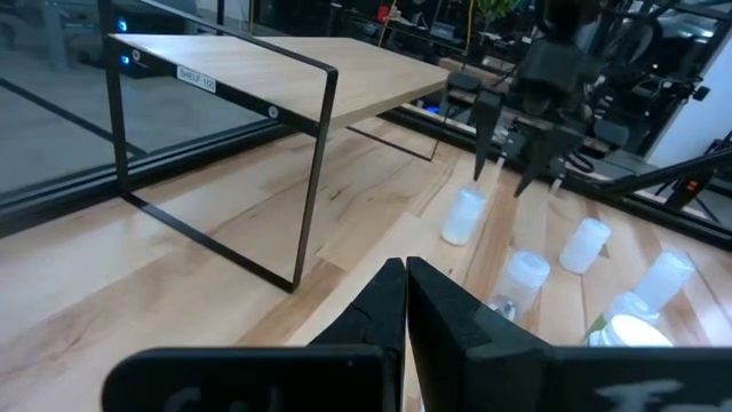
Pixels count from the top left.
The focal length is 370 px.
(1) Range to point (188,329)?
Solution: Estimated at 25.8 centimeters.
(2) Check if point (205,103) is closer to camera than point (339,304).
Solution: no
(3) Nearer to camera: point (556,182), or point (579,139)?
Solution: Going with point (579,139).
